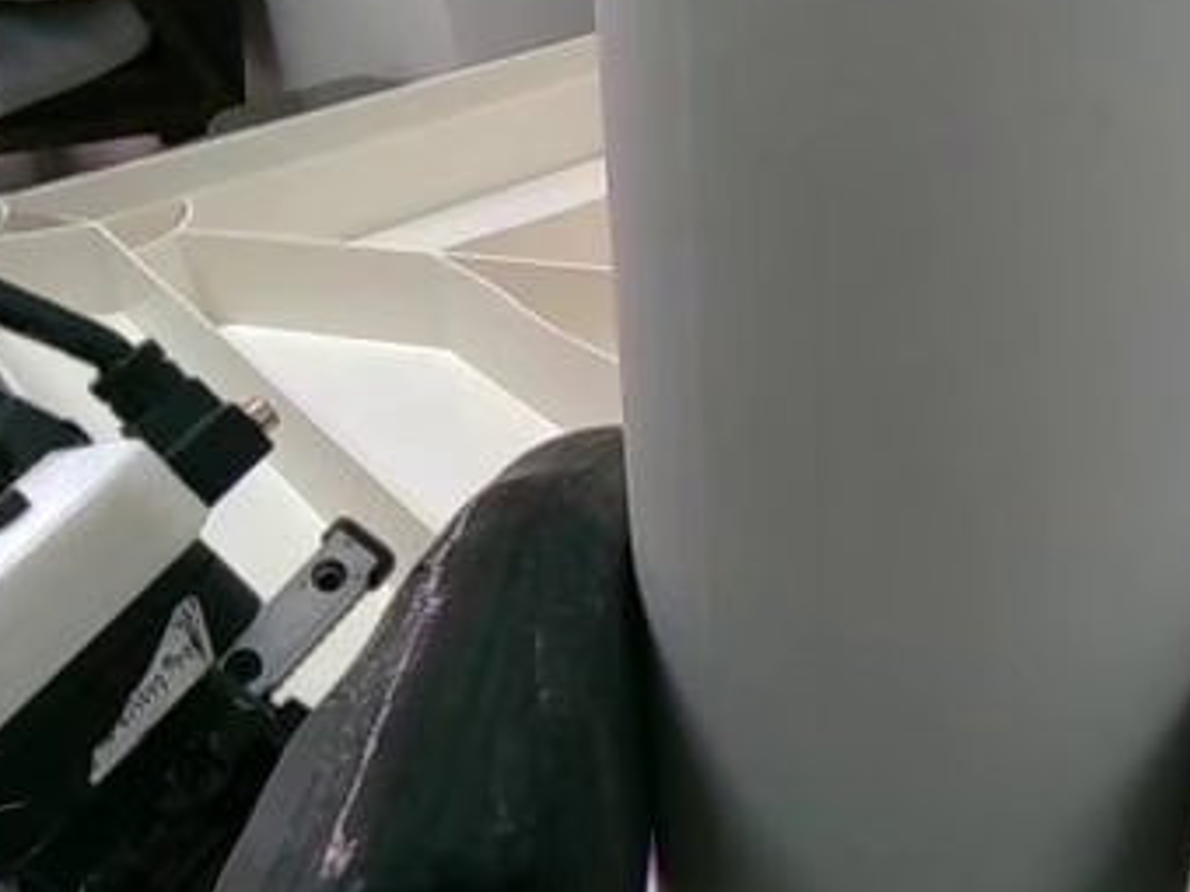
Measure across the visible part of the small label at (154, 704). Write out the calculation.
Physical span ≈ 2.3 cm
Edges: (121, 765), (203, 619)
Span in the image = √((203 − 121)² + (765 − 619)²) = 167 px
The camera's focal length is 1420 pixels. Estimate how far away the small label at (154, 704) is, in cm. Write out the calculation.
Distance from the camera = focal length × physical span ÷ span in the image = 1420 × 2.3 ÷ 167 = 19.6 cm
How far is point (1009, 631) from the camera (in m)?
0.064
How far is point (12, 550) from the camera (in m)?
0.180
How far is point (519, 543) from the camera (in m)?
0.070
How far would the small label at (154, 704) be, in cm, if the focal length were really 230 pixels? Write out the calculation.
Distance from the camera = focal length × physical span ÷ span in the image = 230 × 2.3 ÷ 167 = 3.2 cm
